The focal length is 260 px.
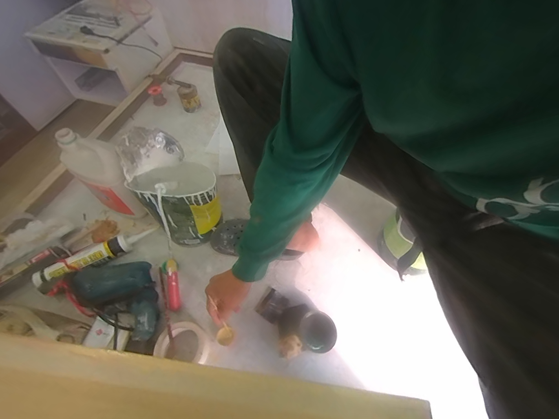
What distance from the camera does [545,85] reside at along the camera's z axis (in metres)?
0.158

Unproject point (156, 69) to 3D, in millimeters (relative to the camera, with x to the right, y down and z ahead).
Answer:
(-534, -609, 1114)

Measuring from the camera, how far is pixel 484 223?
0.321 meters

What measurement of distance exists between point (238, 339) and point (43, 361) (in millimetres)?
393

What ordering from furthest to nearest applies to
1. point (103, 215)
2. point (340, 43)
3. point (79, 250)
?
point (103, 215) → point (79, 250) → point (340, 43)

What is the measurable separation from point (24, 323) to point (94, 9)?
4.025 feet

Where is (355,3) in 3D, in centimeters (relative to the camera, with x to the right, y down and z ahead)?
(5.9, -16.1, 20.1)

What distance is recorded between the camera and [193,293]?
0.639 meters

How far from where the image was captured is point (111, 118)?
3.022ft

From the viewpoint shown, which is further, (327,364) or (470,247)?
(327,364)

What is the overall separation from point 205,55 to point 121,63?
0.359m

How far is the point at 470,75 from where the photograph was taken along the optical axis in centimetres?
18.6

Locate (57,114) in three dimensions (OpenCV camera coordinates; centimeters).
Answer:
(-120.2, -51.6, 139.3)

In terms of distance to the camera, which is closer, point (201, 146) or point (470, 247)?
point (470, 247)

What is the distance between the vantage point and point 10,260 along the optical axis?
2.030ft

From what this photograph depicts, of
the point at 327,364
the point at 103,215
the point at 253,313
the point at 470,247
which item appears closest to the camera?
the point at 470,247

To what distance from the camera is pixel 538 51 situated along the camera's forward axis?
0.150 metres

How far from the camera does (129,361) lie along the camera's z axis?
258 mm

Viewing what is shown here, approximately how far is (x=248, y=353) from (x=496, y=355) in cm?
46.7

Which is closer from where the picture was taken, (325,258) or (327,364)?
(327,364)

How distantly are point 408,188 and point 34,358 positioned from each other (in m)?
0.506

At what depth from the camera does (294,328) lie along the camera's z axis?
60.0cm

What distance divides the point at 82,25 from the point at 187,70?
0.394 metres
